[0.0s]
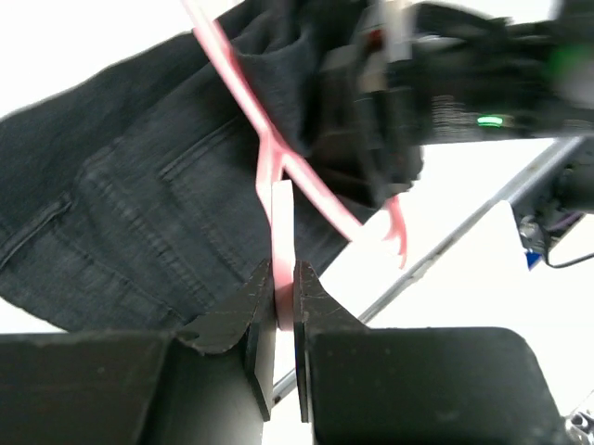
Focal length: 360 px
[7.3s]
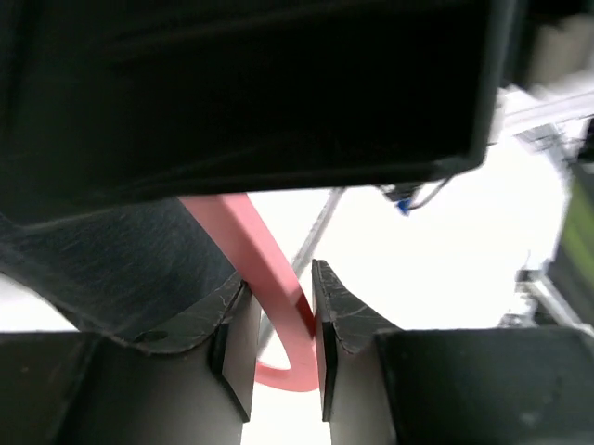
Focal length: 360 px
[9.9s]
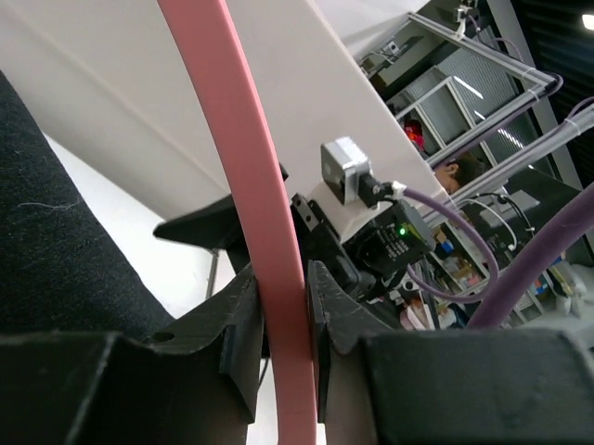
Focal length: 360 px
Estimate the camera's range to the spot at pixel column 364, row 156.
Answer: About 27.9 cm
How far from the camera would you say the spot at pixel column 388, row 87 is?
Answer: About 410.1 cm
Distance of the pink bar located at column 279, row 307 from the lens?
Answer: About 11.5 cm
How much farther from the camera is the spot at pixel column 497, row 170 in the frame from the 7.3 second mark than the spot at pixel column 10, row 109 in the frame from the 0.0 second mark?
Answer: 57.1 cm
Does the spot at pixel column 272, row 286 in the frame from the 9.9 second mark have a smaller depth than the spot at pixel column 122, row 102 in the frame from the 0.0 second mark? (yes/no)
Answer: Yes
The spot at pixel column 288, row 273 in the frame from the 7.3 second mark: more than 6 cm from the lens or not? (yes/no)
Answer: Yes
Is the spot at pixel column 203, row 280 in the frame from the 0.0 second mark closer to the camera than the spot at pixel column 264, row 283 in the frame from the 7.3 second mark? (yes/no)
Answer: No
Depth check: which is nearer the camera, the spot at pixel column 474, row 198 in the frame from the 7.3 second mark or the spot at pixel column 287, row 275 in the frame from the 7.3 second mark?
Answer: The spot at pixel column 287, row 275 in the frame from the 7.3 second mark
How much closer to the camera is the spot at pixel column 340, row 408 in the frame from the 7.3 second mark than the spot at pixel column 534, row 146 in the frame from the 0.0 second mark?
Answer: 37.7 cm
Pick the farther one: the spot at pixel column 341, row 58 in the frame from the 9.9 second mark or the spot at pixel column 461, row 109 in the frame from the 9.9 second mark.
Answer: The spot at pixel column 461, row 109 in the frame from the 9.9 second mark
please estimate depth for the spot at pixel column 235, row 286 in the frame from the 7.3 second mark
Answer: About 11.1 cm
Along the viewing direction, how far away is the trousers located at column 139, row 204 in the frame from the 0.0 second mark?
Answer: About 23.0 cm
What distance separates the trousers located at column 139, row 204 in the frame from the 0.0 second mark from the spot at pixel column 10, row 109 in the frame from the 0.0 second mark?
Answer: About 10.2 cm
